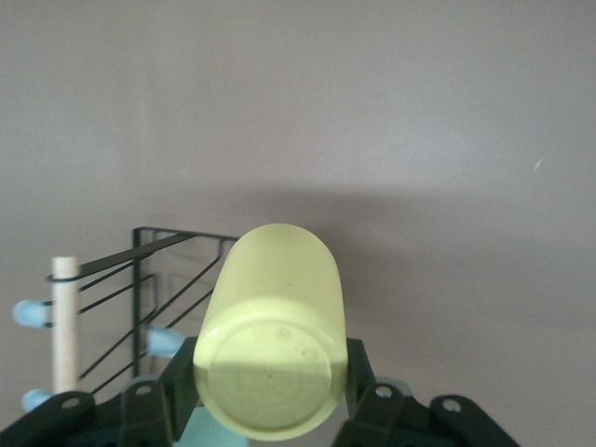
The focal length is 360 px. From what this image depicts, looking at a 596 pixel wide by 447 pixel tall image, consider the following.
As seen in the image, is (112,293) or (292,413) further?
(112,293)

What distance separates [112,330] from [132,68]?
30.4 cm

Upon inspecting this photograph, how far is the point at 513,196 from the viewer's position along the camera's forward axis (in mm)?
330

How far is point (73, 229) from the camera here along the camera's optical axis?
42.6 centimetres

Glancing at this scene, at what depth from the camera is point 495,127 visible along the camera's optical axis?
325 mm

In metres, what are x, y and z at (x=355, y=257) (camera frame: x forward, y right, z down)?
(0.366, 0.056, 0.033)

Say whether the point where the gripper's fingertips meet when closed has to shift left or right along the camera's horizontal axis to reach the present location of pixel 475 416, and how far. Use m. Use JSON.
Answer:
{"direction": "right", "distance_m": 0.060}

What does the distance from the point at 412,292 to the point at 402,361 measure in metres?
0.075

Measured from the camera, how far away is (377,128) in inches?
13.57

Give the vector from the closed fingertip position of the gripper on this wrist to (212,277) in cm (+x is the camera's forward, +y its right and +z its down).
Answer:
(23.5, -8.6, -0.2)

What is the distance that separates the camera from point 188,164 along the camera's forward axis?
0.387 m

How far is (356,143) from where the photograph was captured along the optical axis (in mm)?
351

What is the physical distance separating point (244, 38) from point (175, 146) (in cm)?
13.2

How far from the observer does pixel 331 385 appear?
134 mm

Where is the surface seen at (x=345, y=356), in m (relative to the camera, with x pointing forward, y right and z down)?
(0.135, 0.017, 0.049)

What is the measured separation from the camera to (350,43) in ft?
1.113

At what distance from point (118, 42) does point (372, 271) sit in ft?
1.190

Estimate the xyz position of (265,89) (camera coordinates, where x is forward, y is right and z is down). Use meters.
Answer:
(0.360, -0.035, -0.135)

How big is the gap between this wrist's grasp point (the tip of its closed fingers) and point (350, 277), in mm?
215

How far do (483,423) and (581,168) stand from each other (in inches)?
12.35

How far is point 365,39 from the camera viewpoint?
1.103ft

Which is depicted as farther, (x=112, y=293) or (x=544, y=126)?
(x=112, y=293)

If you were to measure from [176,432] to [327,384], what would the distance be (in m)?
0.054

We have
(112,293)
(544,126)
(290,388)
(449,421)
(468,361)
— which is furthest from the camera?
(112,293)

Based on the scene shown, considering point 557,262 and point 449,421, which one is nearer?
point 449,421

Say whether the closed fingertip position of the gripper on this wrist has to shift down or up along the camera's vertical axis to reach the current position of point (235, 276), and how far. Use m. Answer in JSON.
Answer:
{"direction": "up", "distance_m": 0.037}

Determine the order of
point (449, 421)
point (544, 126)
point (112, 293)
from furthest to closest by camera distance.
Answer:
point (112, 293) > point (544, 126) > point (449, 421)
